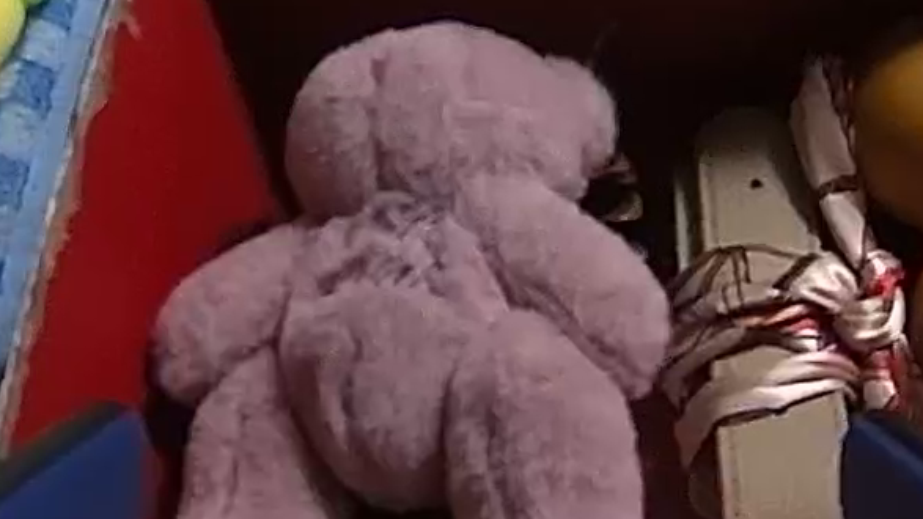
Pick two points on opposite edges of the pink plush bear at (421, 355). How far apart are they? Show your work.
Real size ≈ 9.8 cm
Edge pixels: (155, 342), (656, 368)
Apparent size = sqrt((656 - 155)^2 + (368 - 342)^2) = 502 px
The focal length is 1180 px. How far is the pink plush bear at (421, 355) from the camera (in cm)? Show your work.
Distance from the camera = focal length * real size / apparent size = 1180 * 9.8 / 502 = 23.0 cm
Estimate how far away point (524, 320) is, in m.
0.216
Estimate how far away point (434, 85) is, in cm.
24.1
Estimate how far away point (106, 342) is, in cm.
21.6
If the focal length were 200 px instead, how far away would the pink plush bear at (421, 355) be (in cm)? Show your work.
Distance from the camera = focal length * real size / apparent size = 200 * 9.8 / 502 = 3.9 cm
